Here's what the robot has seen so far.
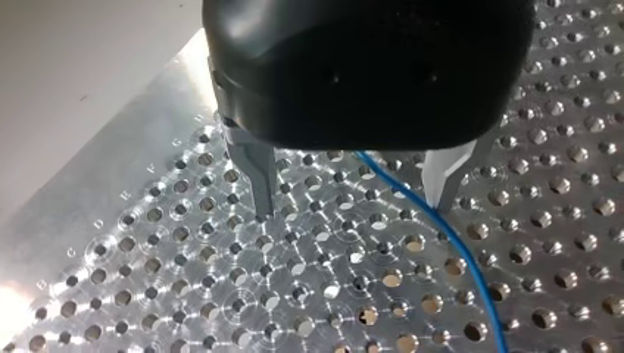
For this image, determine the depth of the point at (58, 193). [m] 0.255 m
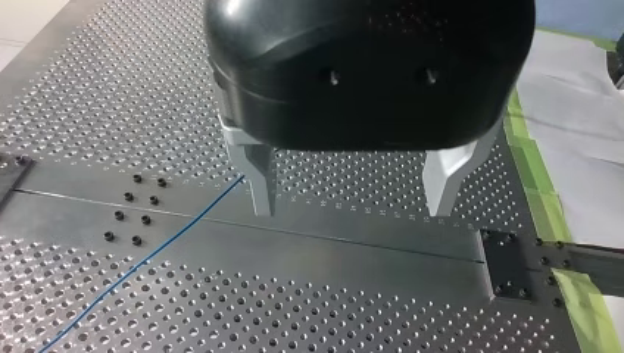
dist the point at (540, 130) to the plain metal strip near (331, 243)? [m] 0.467 m
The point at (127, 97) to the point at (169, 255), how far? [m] 0.289 m
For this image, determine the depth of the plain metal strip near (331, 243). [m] 0.545 m
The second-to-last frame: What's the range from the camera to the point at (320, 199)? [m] 0.227 m
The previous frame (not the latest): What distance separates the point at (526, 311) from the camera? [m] 0.188 m
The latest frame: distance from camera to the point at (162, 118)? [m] 0.645 m
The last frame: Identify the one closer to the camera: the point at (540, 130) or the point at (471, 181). The point at (471, 181)
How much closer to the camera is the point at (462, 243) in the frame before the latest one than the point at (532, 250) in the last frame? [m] 0.382 m
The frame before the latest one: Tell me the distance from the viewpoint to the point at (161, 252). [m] 0.228 m
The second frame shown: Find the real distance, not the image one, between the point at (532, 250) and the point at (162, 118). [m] 0.538 m
